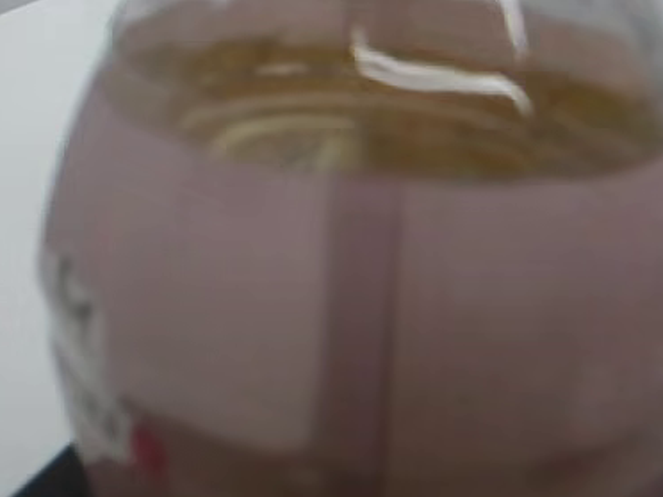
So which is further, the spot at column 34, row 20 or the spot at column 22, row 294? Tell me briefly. Farther: the spot at column 34, row 20
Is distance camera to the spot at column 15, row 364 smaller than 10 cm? no
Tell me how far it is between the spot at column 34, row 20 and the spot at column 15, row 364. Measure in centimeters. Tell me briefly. Roughly 37.6 cm.
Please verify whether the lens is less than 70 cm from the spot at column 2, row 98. yes
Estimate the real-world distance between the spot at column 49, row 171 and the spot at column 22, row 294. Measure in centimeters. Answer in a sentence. I'd say 10.0 cm.
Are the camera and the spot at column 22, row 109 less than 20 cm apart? no
